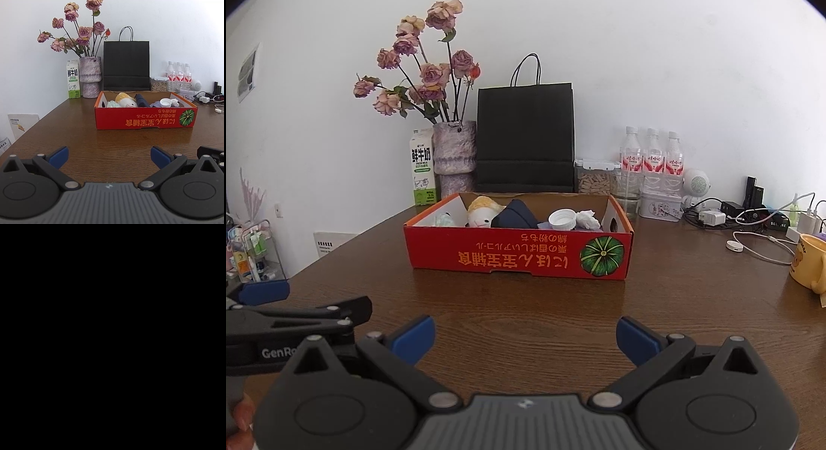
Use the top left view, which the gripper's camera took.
The white cap at (165,102) vs the black paper bag at (126,64), which is nearer the lens?
the white cap
the camera and the milk carton at (73,78) less than 500 mm apart? Reply YES or NO.
NO
I'm checking: the pale packet at (112,104) further than 200 mm from the camera? Reply YES or NO.
YES
camera to the surface at (135,21) distance pls
(in millimetres)
654 mm
what depth is the surface at (101,96) at
(in millimetres)
500 mm
